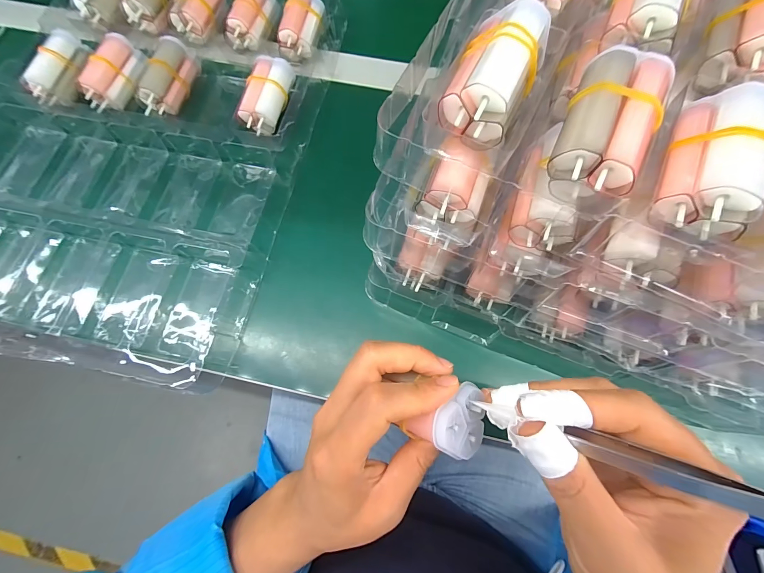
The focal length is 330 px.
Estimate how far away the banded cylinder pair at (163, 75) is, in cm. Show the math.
Opposite edges: (181, 41), (146, 115)
Actual span ~ 7.5 cm
Span in pixels = sqrt((181 - 146)**2 + (115 - 41)**2) = 82 px
Distance from the camera = focal length * actual span / span in pixels = 330 * 7.5 / 82 = 30.2 cm
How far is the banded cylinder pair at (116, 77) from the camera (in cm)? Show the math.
Opposite edges: (128, 40), (92, 108)
Actual span ~ 7.0 cm
Span in pixels = sqrt((128 - 92)**2 + (108 - 40)**2) = 77 px
Distance from the camera = focal length * actual span / span in pixels = 330 * 7.0 / 77 = 30.0 cm
